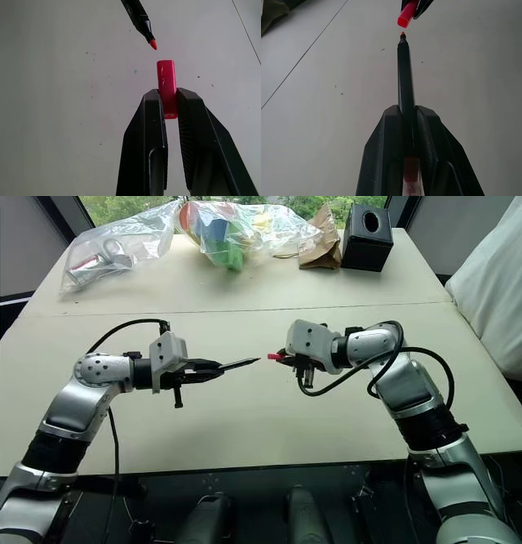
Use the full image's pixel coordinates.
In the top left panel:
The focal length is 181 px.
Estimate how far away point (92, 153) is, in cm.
14.9
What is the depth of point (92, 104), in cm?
16.7
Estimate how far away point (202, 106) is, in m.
0.074
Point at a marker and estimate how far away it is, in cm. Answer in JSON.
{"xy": [134, 12], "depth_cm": 11.8}
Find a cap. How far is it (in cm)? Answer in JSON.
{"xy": [166, 81], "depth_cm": 10.1}
